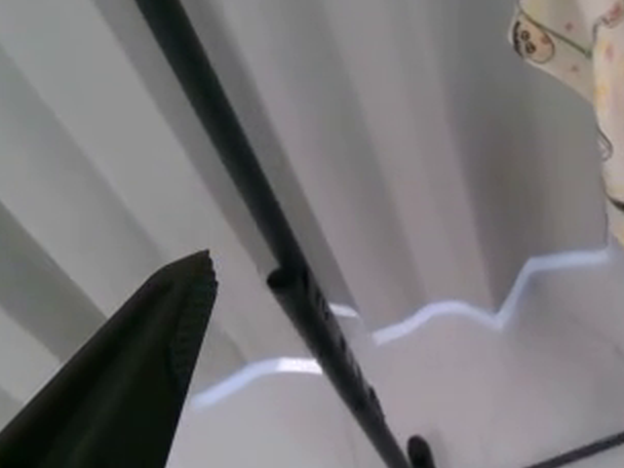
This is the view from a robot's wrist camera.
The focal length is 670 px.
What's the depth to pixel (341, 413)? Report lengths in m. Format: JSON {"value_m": 1.221}
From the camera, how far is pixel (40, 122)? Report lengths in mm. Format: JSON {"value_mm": 929}
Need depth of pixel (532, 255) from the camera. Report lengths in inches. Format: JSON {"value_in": 49.4}
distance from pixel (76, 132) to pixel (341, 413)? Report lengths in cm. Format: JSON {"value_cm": 64.6}
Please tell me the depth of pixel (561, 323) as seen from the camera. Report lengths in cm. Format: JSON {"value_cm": 120.7}
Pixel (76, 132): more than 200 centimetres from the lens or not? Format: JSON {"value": false}
